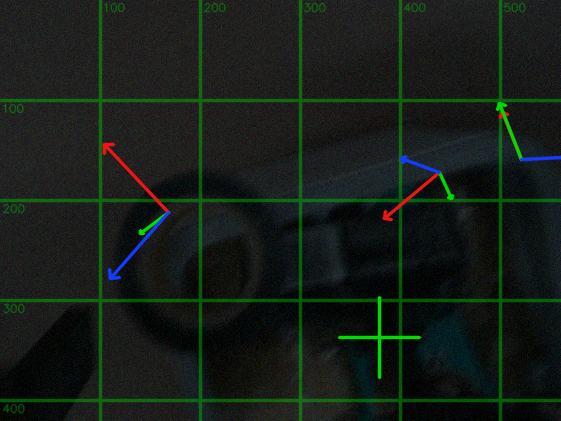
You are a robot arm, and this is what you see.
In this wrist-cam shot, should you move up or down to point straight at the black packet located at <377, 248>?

up

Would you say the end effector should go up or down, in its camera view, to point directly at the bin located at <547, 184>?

up

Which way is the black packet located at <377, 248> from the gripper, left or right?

right

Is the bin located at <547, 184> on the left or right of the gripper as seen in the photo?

right

